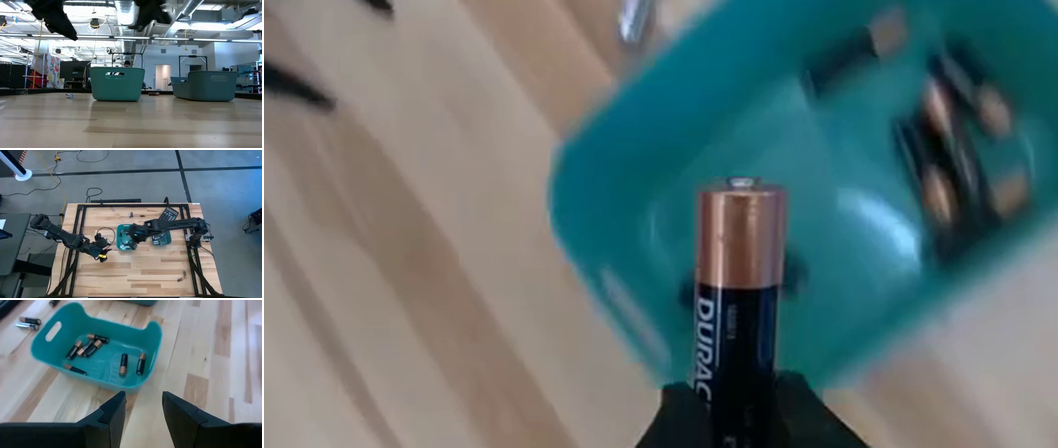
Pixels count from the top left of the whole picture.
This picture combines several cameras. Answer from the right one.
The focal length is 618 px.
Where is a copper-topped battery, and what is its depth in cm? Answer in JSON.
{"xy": [735, 325], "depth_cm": 9.7}
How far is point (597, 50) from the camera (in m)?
0.33
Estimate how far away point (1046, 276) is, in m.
0.27
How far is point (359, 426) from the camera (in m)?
0.36
